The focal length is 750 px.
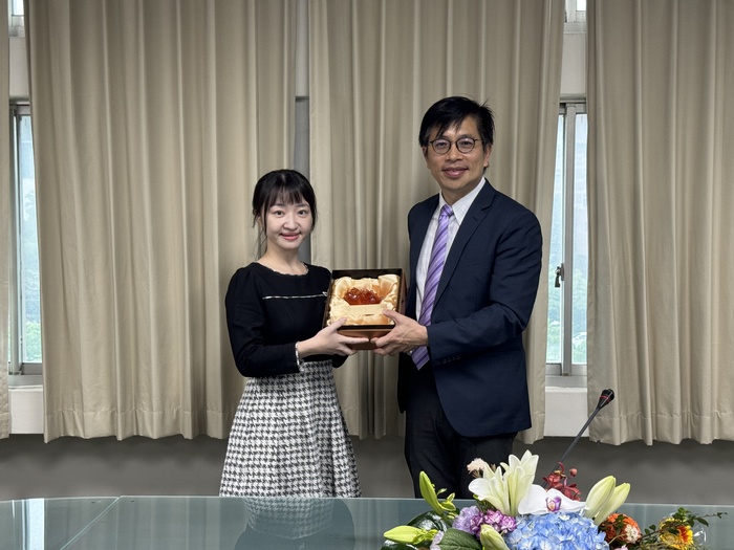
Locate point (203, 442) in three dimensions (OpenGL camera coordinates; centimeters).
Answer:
(-66, -68, -303)

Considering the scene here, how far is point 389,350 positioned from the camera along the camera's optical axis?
7.29 feet

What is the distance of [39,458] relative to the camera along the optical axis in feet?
10.0

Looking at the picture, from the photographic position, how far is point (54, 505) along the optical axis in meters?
1.55

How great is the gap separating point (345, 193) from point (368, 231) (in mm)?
167

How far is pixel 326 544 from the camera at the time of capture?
133cm

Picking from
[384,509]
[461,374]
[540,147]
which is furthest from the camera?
[540,147]

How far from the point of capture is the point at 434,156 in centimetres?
235

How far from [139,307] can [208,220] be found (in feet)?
1.41

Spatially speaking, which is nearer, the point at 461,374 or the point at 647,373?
the point at 461,374

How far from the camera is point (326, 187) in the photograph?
2.82m

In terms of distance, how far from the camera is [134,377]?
9.54 ft

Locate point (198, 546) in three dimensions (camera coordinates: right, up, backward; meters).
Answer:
(-0.30, -0.48, -1.33)

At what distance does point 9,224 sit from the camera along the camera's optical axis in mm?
3049

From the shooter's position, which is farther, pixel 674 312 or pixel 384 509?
pixel 674 312

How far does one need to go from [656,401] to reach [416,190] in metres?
1.19

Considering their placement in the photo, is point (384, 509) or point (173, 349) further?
point (173, 349)

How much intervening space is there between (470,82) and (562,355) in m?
1.14

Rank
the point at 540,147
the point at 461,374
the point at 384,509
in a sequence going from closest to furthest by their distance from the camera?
the point at 384,509 < the point at 461,374 < the point at 540,147

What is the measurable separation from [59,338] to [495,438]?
173cm

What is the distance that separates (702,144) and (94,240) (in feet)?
7.51

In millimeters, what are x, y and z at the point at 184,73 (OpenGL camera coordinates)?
(-689, 758, -2832)

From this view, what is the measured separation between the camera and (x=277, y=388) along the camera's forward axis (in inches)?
91.3
